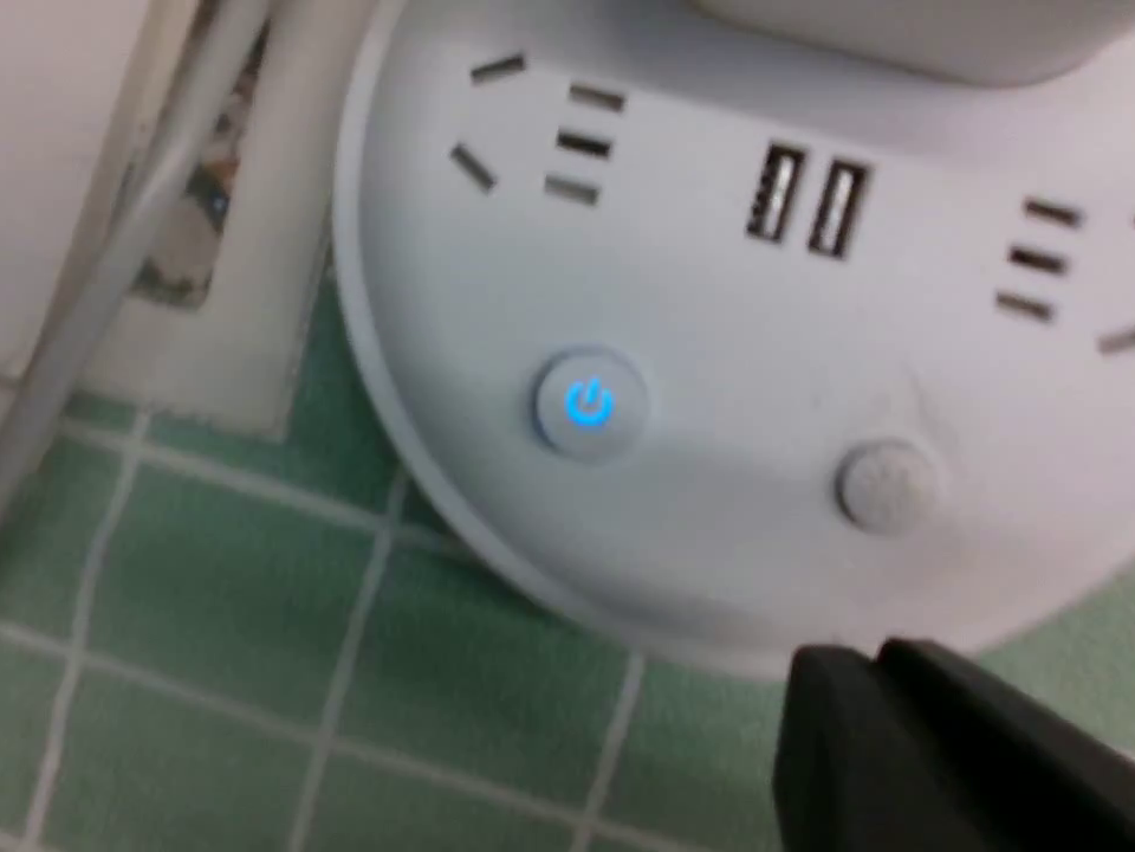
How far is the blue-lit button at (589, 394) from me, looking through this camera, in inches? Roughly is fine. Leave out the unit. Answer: 6
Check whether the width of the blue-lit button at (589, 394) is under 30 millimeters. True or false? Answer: True.
